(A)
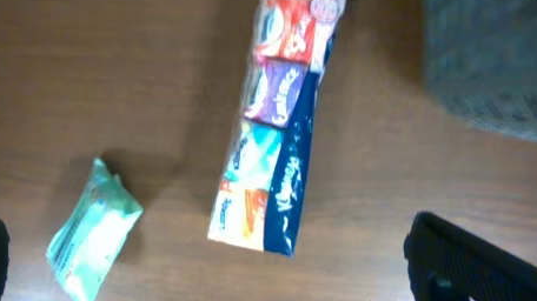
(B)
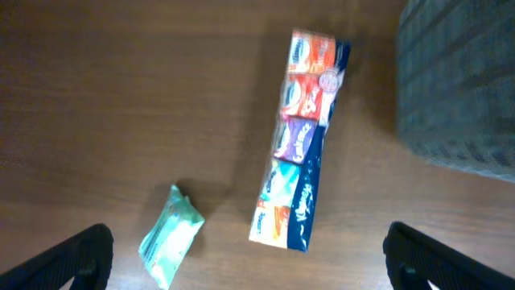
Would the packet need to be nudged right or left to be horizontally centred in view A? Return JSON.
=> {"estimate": "right"}
